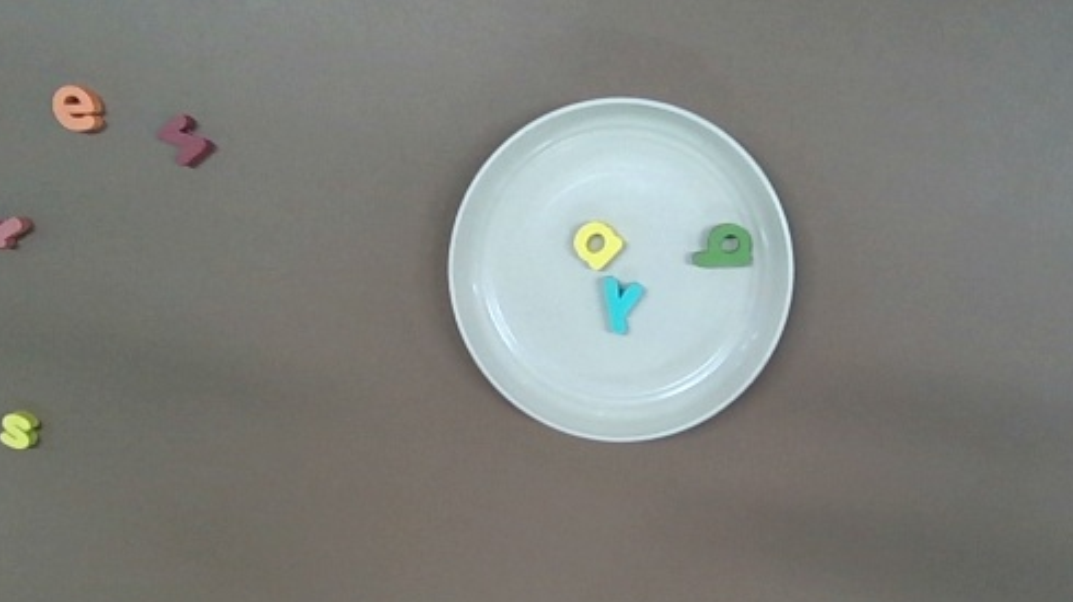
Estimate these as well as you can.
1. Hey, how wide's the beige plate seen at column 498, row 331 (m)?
Approximately 0.199 m.
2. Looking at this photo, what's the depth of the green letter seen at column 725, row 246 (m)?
Approximately 0.496 m.
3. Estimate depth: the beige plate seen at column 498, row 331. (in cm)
Approximately 51.5 cm.
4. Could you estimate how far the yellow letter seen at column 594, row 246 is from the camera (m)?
Approximately 0.503 m.
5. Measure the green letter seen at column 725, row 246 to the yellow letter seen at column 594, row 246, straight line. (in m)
Approximately 0.077 m.
